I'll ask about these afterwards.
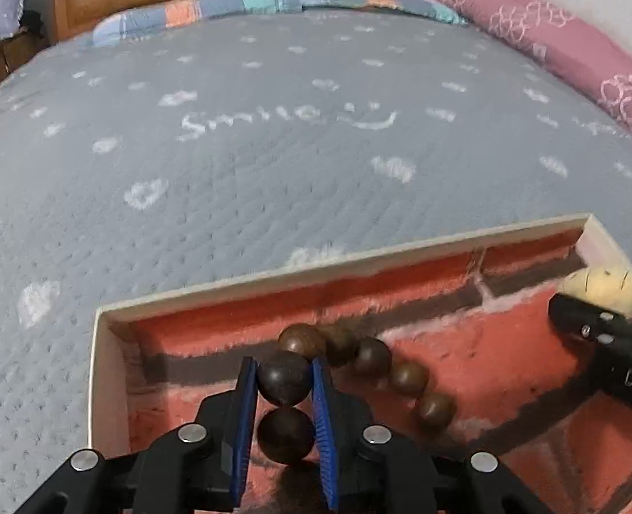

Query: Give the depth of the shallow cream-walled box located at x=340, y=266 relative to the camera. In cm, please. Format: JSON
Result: {"result_cm": 17}
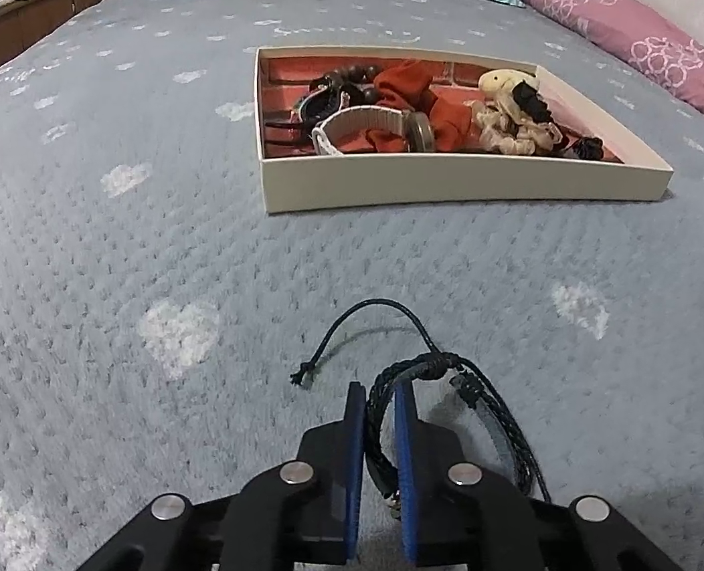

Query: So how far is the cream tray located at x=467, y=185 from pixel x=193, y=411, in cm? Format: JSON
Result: {"result_cm": 19}
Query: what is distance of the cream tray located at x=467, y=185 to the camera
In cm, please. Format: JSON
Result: {"result_cm": 24}
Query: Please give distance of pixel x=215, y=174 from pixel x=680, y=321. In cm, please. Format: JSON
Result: {"result_cm": 31}
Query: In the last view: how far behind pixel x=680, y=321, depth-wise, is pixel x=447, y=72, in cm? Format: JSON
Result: {"result_cm": 22}
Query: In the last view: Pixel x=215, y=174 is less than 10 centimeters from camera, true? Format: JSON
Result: {"result": false}
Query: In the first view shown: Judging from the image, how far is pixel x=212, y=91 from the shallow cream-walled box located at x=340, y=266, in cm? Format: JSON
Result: {"result_cm": 36}
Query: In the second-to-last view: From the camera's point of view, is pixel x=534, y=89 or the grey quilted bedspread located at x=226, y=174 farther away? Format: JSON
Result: {"result": "pixel x=534, y=89"}
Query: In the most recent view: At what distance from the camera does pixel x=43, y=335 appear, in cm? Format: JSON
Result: {"result_cm": 16}
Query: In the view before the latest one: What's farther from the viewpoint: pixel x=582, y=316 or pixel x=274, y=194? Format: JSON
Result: {"result": "pixel x=274, y=194"}
